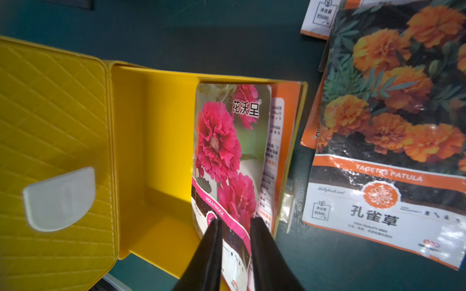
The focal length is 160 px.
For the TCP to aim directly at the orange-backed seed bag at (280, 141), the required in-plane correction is two centimetres right and four centimetres up.
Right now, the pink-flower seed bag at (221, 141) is six centimetres from the gripper tips.
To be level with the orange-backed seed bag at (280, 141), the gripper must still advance two centimetres.
